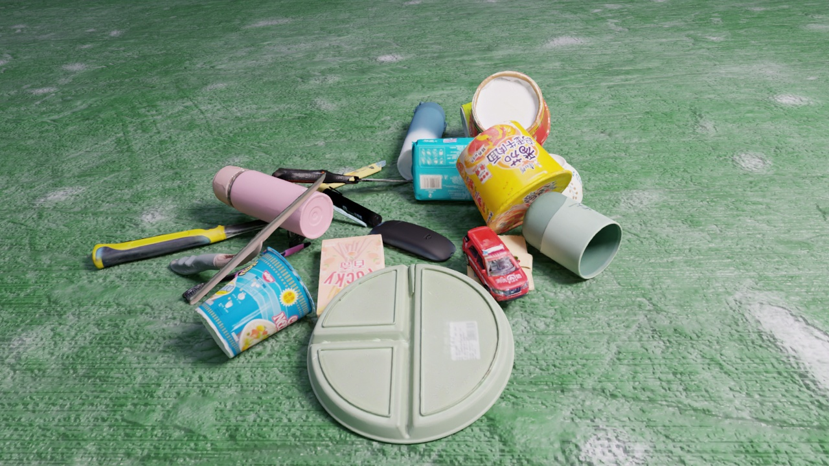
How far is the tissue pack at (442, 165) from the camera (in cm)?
93.0
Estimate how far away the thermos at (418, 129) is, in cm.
106.5
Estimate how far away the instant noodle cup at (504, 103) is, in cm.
96.1
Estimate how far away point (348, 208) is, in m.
0.921
